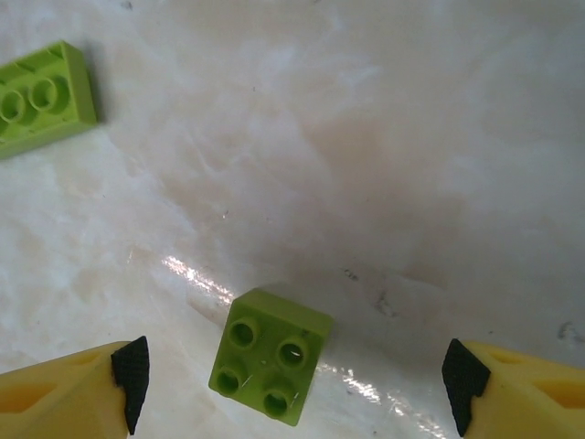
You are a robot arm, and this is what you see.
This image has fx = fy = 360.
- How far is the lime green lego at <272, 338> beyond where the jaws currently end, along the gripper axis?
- 1.6 centimeters.
